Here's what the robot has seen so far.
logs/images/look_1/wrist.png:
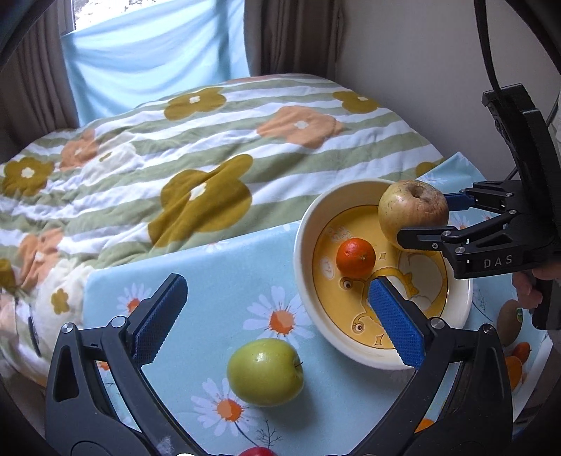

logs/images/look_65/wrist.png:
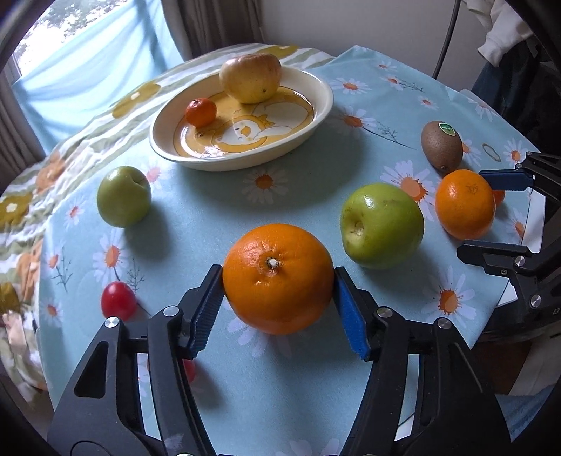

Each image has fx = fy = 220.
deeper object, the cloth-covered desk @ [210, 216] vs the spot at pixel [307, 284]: the cloth-covered desk @ [210, 216]
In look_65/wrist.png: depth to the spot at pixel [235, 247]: 0.107 meters
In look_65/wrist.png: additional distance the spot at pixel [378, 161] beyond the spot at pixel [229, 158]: 0.036 meters
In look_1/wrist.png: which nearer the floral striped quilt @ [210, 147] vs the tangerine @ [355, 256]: the tangerine
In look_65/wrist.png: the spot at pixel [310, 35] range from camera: 0.855 meters
